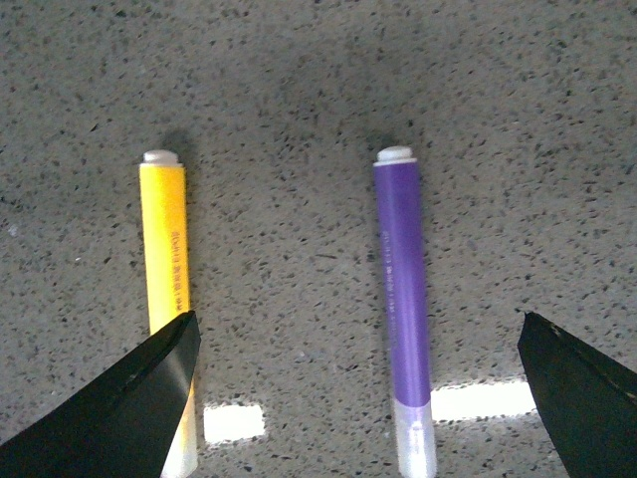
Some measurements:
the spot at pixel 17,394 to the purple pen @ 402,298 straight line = 0.167 m
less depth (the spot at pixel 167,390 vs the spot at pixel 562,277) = the spot at pixel 167,390
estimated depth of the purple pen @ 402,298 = 0.144 m
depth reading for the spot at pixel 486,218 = 0.149 m
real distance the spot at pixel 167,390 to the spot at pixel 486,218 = 0.122 m
